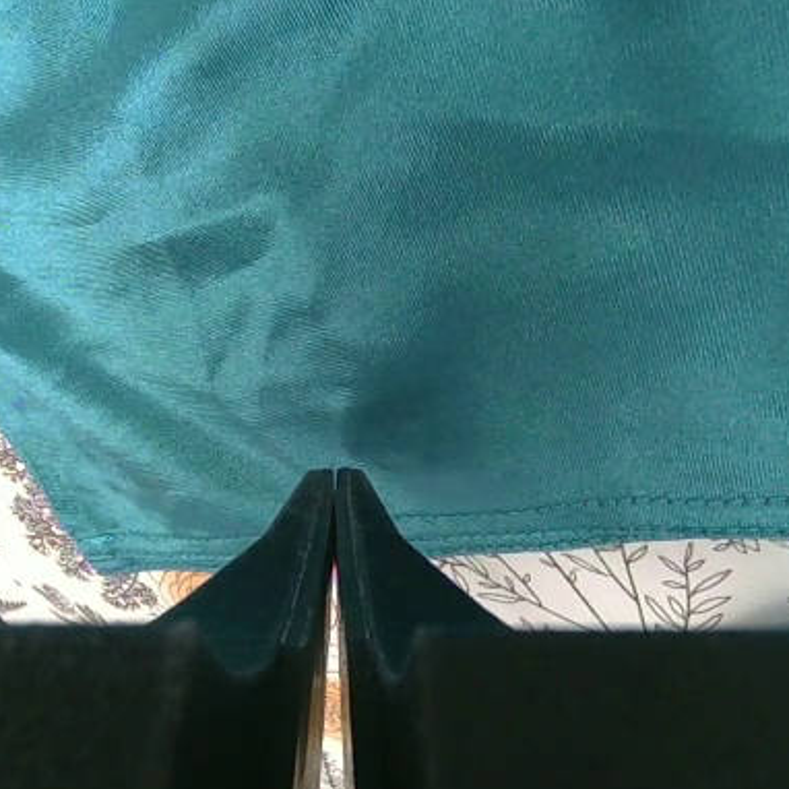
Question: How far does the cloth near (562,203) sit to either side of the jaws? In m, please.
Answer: right by 0.033m

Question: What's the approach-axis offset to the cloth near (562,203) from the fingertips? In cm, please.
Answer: roughly 1.4cm

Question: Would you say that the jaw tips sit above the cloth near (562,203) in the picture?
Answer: no

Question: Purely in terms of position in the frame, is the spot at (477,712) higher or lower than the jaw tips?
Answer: lower

